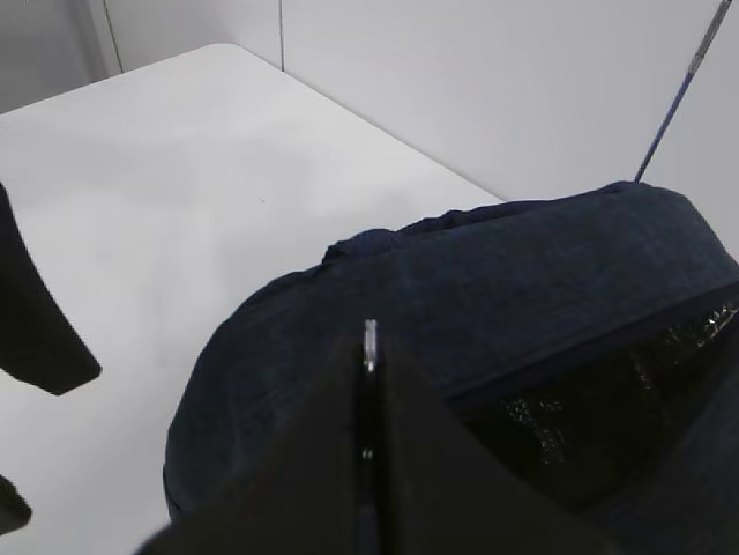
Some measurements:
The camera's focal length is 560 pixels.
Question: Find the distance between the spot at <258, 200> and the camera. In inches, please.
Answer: approx. 19.9 inches

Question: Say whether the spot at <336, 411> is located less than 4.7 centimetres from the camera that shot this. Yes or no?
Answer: no

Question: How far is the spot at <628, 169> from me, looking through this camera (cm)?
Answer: approx. 42.3 centimetres

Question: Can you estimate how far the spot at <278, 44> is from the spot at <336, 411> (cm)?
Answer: approx. 63.5 centimetres

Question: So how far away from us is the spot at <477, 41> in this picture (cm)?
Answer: approx. 46.1 centimetres

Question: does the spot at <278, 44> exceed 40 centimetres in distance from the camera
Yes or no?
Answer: yes

